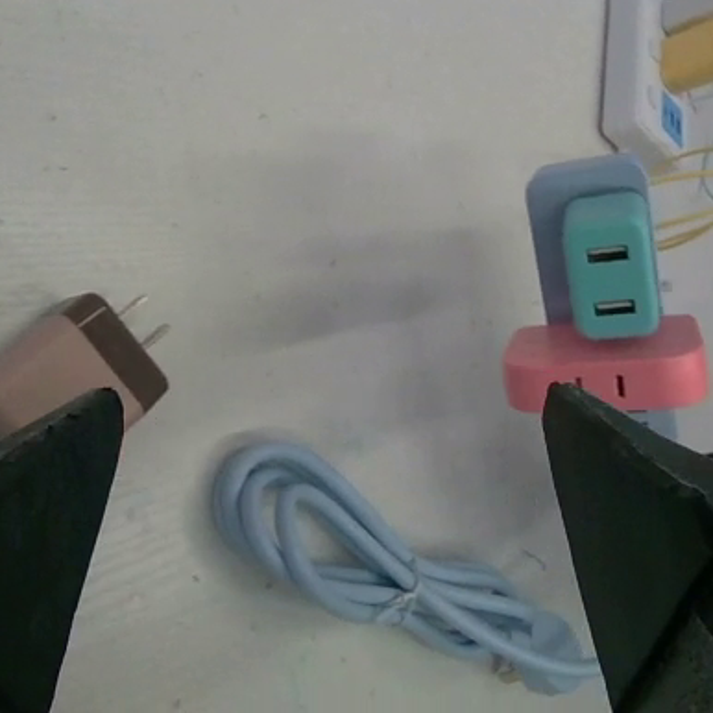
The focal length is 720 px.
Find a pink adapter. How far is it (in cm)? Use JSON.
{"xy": [654, 372], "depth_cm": 21.9}
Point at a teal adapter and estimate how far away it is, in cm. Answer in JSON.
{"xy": [610, 252], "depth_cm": 22.5}
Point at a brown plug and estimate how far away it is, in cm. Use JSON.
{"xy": [80, 348], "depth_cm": 21.5}
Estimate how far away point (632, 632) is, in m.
0.10
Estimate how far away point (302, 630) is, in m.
0.28
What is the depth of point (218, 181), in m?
0.28
